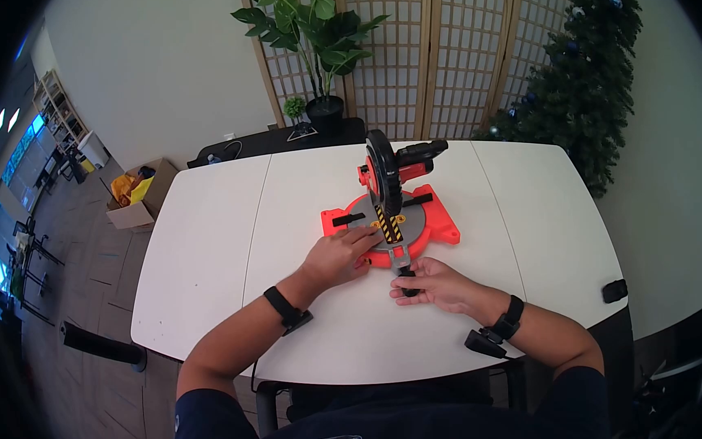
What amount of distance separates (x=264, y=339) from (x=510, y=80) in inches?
59.90

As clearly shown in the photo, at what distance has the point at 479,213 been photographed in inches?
20.74

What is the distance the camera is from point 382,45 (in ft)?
3.039

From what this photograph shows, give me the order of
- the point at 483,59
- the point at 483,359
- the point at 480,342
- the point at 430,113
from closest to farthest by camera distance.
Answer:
1. the point at 480,342
2. the point at 483,359
3. the point at 483,59
4. the point at 430,113

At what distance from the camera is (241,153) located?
1.198 metres

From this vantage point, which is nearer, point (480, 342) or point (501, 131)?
point (480, 342)

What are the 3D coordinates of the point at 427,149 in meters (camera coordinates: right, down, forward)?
(0.105, -0.096, 0.323)

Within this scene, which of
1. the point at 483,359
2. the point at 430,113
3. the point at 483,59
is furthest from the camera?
the point at 430,113

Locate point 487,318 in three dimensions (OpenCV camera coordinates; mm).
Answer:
(197, 146, 305)

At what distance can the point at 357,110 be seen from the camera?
48.56 inches

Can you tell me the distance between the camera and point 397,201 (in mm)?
353

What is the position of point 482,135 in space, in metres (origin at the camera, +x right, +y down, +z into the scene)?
(0.687, -0.445, 1.131)

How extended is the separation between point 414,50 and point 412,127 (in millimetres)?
457

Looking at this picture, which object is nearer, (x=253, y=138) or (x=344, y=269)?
(x=344, y=269)

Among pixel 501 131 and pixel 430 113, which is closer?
pixel 501 131

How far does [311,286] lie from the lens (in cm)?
38.0

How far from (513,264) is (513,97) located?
46.06 inches

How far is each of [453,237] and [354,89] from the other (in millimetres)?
988

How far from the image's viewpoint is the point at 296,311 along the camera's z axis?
364mm

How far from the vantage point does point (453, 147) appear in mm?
642

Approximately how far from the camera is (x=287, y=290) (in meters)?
0.367

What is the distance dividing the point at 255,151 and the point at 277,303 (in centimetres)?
104.6

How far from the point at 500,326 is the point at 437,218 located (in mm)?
239
